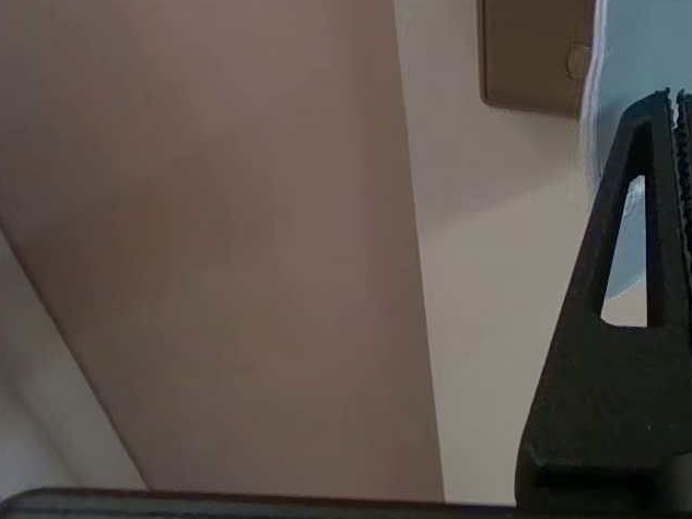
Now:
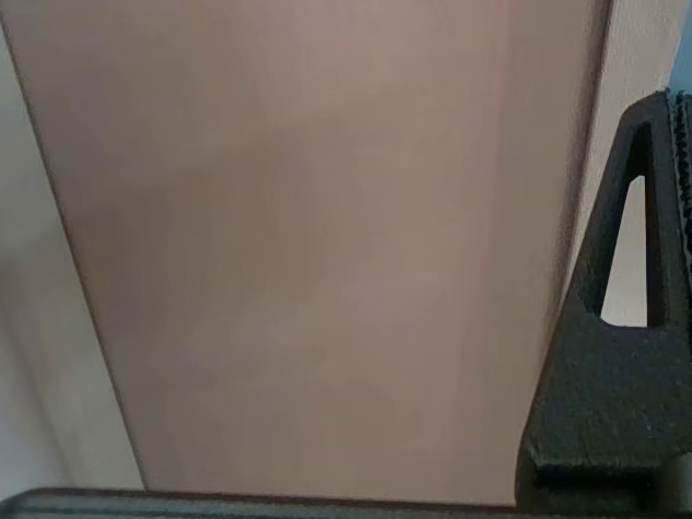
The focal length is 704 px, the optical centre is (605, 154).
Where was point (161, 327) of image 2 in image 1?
[124, 325]
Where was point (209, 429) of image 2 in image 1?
[187, 408]
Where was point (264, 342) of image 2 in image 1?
[217, 320]
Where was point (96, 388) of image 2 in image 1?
[77, 390]
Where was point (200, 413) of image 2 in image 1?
[176, 395]
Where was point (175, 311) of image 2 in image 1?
[134, 308]
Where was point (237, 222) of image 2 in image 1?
[171, 219]
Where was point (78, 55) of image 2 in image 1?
out of view
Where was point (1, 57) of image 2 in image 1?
out of view
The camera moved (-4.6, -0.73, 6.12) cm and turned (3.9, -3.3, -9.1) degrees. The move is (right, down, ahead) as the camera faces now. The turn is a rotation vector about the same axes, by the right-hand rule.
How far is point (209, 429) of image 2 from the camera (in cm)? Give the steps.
Same point in image 1: (187, 408)
Lens distortion: small
Corrected for the turn = (187, 408) rotated by (-3.9, 3.3, 9.1) degrees = (193, 387)
Parallax in y = 387 - 429 = -42 px
Pixels from centre = 387 - 154 = 233 px
Depth = (focal length · move down - pixels from centre · move ahead) / parallax = (704 · (-0.73) - 233 · 6.12) / (-42) = (-513.92 - 1425.96) / (-42) = -1939.88 / (-42) = 46.2 cm
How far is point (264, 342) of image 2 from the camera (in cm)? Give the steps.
Same point in image 1: (217, 320)
Lens distortion: small
Corrected for the turn = (217, 320) rotated by (-3.9, 3.3, 9.1) degrees = (238, 305)
Parallax in y = 305 - 342 = -37 px
Pixels from centre = 305 - 154 = 151 px
Depth = (focal length · move down - pixels from centre · move ahead) / parallax = (704 · (-0.73) - 151 · 6.12) / (-37) = (-513.92 - 924.12) / (-37) = -1438.04 / (-37) = 38.9 cm
